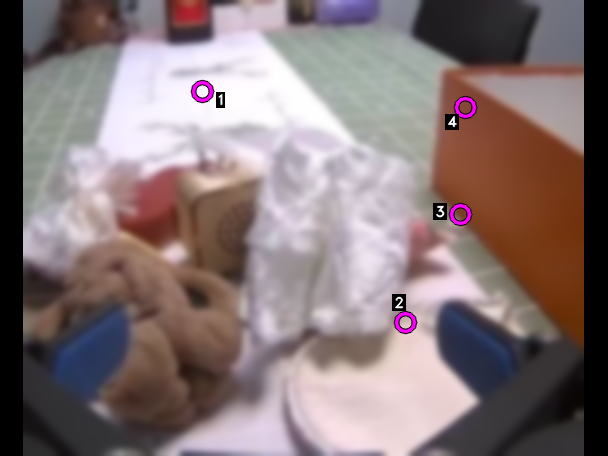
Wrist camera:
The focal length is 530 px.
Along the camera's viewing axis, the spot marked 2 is 13 inches out.
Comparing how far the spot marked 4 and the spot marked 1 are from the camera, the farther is the spot marked 1.
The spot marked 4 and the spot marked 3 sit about 4 inches from each other.
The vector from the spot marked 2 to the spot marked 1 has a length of 21 inches.
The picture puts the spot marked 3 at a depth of 18 inches.
